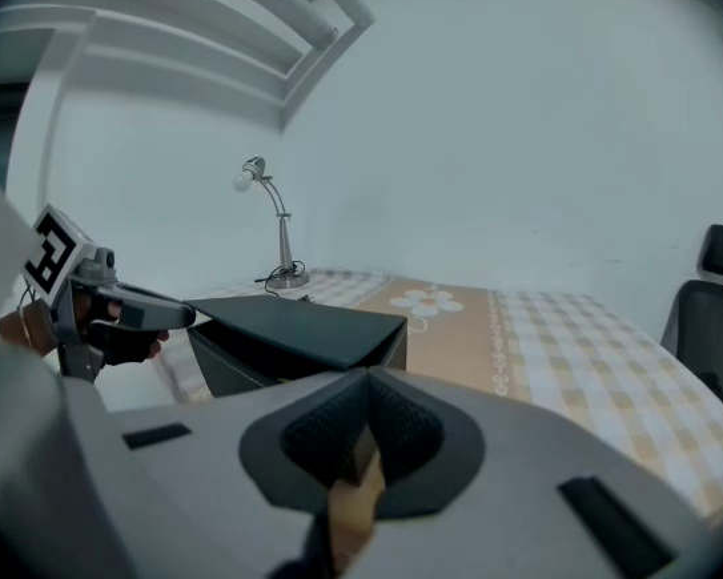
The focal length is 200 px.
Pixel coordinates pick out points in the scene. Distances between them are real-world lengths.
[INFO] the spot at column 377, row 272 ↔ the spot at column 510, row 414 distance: 68.9 centimeters.
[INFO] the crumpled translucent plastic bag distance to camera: No crumpled translucent plastic bag visible.
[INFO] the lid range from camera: 13.5 centimeters.
